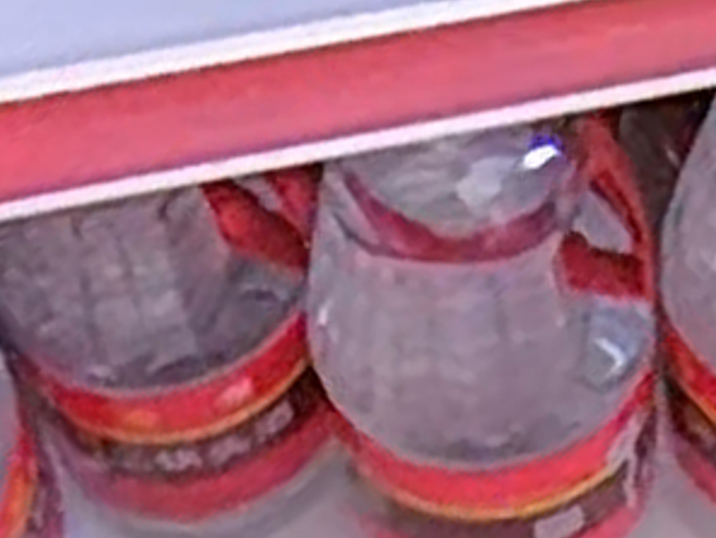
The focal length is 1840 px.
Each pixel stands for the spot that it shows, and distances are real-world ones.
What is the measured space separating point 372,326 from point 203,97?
8.49 inches

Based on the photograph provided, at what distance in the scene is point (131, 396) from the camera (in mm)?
647

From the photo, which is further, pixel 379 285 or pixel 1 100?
pixel 379 285

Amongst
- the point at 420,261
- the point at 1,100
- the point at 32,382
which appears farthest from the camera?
the point at 32,382

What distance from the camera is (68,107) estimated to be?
0.394 metres

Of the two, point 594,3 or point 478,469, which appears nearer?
point 594,3

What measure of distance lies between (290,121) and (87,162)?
0.148 feet

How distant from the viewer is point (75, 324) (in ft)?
2.103

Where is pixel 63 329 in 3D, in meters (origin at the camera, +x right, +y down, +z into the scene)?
(-0.100, 0.020, 0.641)

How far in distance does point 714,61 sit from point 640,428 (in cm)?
24.3

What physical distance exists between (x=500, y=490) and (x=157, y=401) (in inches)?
4.83

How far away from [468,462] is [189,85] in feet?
0.845

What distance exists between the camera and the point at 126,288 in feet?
2.100

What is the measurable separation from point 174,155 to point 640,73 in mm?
106

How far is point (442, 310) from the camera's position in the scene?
0.600 m

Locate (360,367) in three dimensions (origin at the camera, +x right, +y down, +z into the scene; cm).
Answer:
(0.1, 3.2, 60.5)

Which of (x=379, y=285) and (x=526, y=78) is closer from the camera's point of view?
(x=526, y=78)

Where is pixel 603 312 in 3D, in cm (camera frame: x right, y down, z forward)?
(8.1, 1.4, 60.5)

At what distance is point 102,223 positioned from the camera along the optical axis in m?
0.631

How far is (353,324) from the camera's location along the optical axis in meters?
0.602

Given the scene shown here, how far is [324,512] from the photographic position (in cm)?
72.9

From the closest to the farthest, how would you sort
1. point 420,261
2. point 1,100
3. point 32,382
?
1. point 1,100
2. point 420,261
3. point 32,382

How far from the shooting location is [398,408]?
610 millimetres
